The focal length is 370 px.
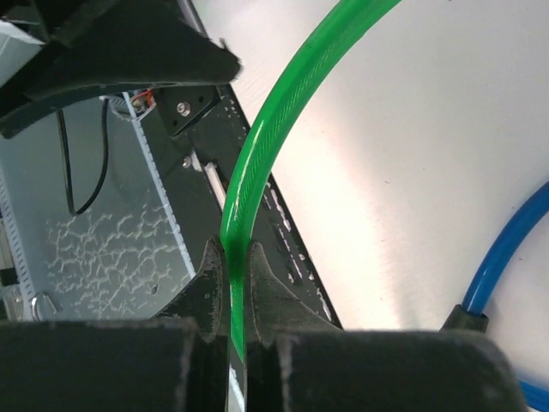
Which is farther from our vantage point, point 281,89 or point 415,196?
point 415,196

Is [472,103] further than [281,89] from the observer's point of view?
Yes

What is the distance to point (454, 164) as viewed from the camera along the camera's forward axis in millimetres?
254

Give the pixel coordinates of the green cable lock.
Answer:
(253, 172)

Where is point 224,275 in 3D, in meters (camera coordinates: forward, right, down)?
(0.105, -0.015, 0.020)

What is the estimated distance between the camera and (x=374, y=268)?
28.4cm

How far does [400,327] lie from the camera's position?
277mm

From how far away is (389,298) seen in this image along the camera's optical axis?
279mm

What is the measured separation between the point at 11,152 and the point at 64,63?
21.26 inches

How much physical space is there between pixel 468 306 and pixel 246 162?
0.192m

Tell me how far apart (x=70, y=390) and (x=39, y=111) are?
0.560 ft

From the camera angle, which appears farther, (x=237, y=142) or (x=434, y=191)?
(x=237, y=142)

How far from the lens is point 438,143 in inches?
10.18

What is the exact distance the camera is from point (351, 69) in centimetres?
28.6

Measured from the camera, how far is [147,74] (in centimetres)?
16.7

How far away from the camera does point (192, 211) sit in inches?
14.55

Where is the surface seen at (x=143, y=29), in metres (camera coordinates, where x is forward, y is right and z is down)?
(0.170, -0.062, -0.084)

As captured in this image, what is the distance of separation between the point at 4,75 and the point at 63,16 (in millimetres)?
573
